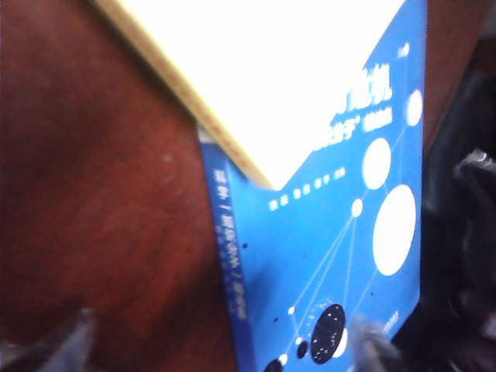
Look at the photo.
* **the pale-yellow paperback located at (256, 70) depth estimate:** 10.5 cm
* **L/R offset from the gripper to the pale-yellow paperback located at (256, 70):** 0.9 cm to the right
* **wrist frame vert delta from the gripper axis to the pale-yellow paperback located at (256, 70):** 5.9 cm up
